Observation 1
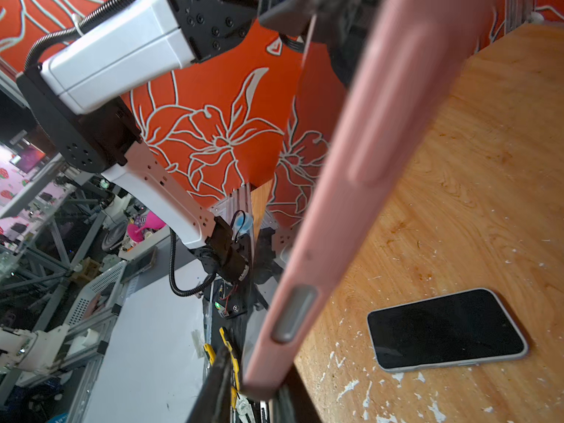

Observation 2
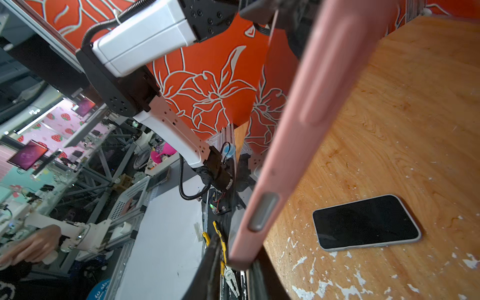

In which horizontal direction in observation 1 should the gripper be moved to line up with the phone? right
